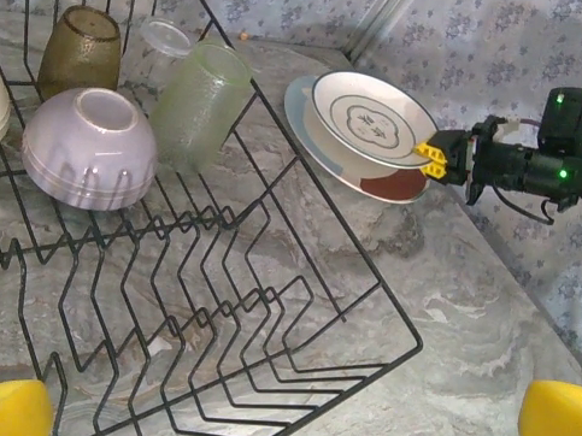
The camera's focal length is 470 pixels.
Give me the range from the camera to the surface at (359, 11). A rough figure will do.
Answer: 90 cm
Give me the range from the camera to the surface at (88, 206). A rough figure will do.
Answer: 39 cm
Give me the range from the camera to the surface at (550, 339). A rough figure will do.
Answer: 70 cm
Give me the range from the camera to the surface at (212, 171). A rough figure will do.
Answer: 54 cm
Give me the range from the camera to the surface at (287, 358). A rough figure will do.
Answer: 45 cm
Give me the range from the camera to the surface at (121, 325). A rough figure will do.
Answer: 38 cm
